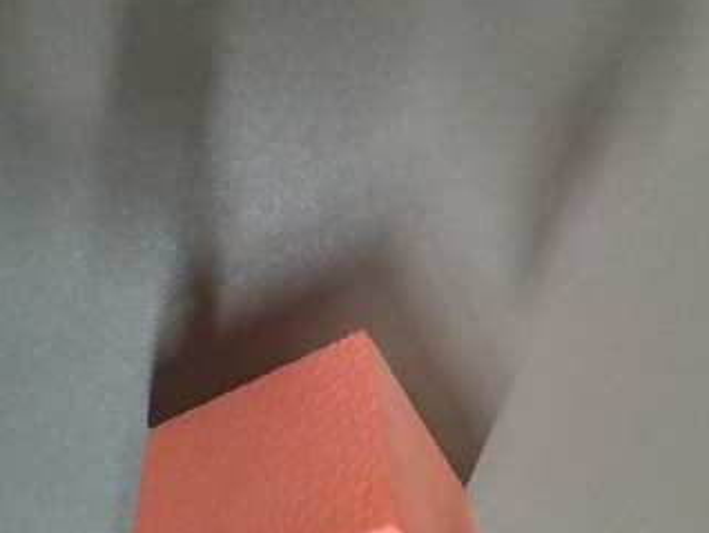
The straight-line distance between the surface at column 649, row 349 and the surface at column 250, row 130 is 11cm.
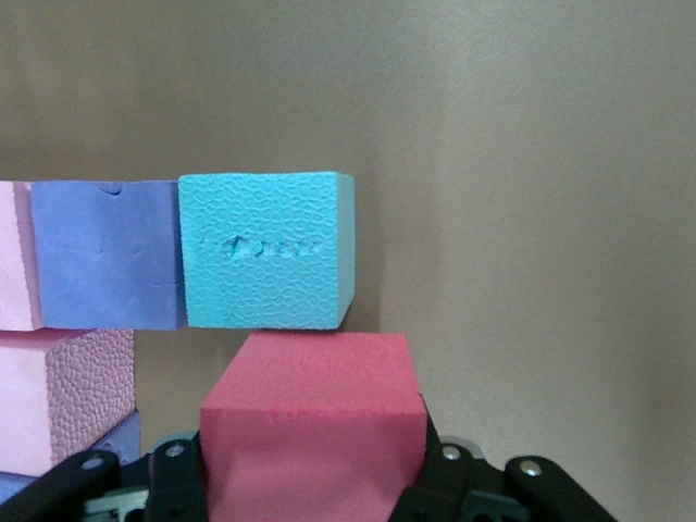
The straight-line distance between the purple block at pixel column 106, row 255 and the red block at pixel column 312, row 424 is 11cm.
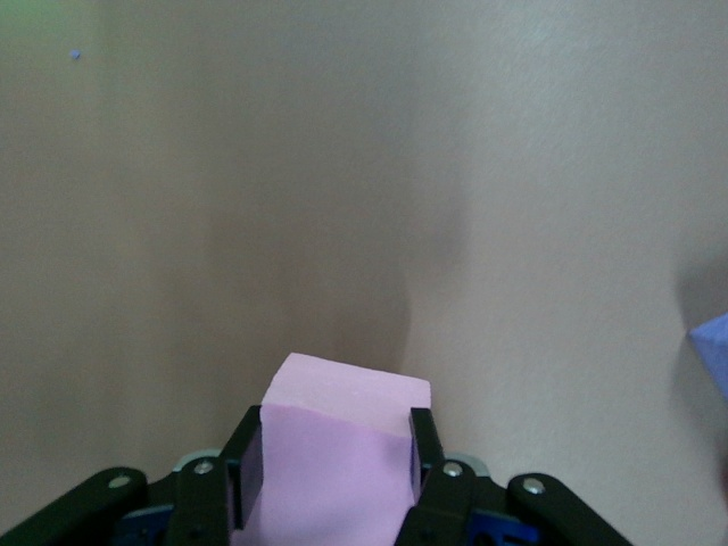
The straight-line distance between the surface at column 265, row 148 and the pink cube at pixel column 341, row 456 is 19cm.
